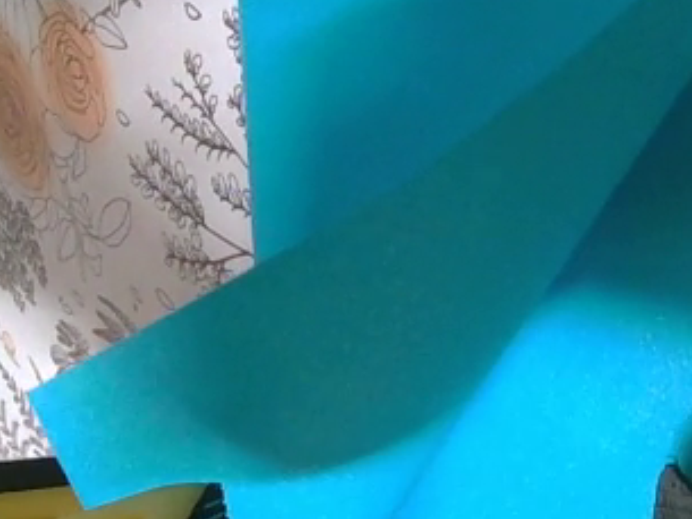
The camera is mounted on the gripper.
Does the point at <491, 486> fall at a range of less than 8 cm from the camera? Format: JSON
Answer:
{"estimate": false}
